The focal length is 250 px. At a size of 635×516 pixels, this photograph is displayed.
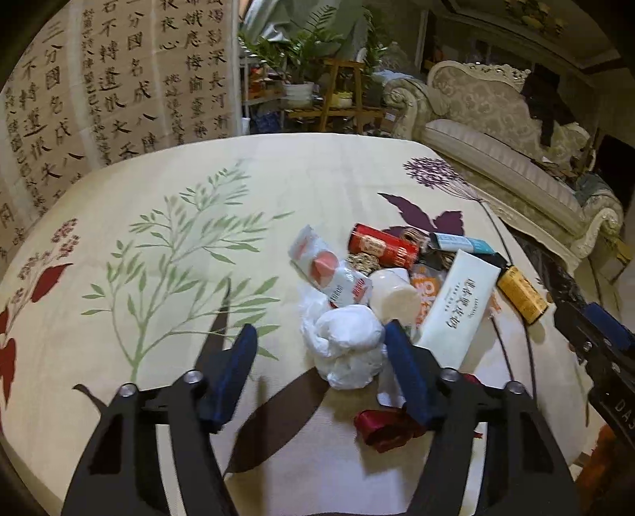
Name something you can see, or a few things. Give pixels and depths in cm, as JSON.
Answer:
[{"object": "pink disc", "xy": [326, 270], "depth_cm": 15.7}, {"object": "crumpled white wad", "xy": [349, 346], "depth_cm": 10.2}, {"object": "red wrapper", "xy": [385, 429], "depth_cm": 8.5}, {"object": "yellow bottle", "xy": [521, 294], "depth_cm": 14.6}, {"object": "long white box", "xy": [457, 302], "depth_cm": 13.0}, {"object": "floral tablecloth", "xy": [166, 190], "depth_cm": 25.4}]

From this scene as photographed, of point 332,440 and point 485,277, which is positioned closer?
point 332,440

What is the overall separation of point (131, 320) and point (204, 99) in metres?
0.94

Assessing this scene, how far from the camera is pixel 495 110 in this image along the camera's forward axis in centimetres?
128.5

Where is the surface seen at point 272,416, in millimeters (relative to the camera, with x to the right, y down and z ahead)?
(-24, 82, 106)

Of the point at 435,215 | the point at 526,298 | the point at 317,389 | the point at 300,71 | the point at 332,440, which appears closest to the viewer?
the point at 332,440

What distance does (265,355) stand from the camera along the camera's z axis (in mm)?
131

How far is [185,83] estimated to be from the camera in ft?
2.05

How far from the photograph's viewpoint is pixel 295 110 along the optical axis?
102.9cm

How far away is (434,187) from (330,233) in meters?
0.17

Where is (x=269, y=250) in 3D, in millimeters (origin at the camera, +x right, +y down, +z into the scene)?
(-38, -6, 189)

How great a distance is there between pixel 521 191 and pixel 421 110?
0.80 meters

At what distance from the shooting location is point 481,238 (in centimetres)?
21.5

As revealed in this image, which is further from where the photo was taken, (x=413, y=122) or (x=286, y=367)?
(x=413, y=122)

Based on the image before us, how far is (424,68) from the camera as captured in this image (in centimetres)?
313.2

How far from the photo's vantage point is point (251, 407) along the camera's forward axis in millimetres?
109

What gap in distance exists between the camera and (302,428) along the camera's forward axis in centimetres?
10.3

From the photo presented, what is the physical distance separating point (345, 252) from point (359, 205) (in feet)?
0.24
